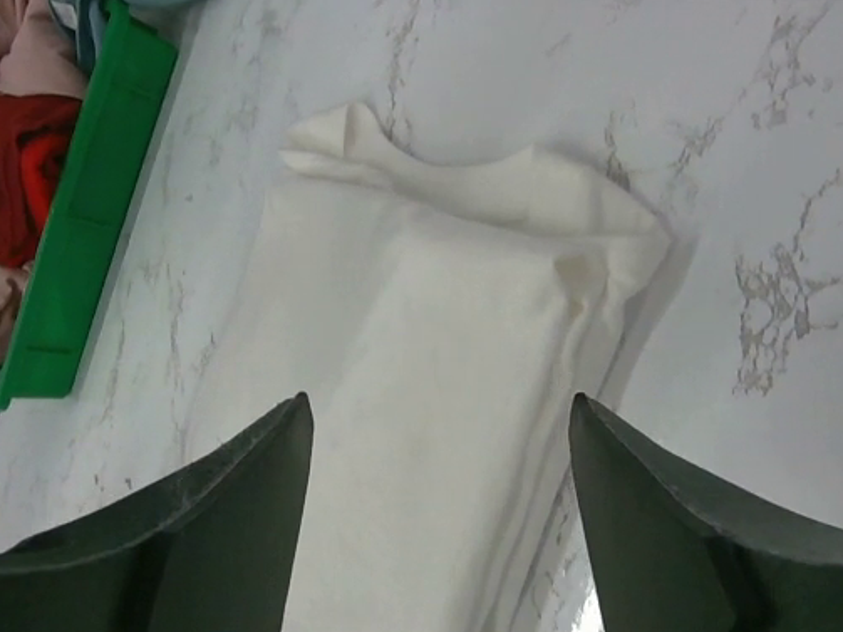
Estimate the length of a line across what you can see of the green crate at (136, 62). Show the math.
True span: about 34.1 cm
Edges: (19, 396), (149, 29)
Span in pixels = sqrt((149 - 19)^2 + (396 - 29)^2) = 389 px
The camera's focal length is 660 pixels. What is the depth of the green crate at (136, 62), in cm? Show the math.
Distance from the camera = focal length * true span / span in pixels = 660 * 34.1 / 389 = 57.9 cm
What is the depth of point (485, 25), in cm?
33.2
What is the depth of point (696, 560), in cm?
7.6
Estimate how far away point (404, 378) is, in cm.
28.0
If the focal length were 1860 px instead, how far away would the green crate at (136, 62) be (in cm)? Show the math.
Distance from the camera = focal length * true span / span in pixels = 1860 * 34.1 / 389 = 163.0 cm
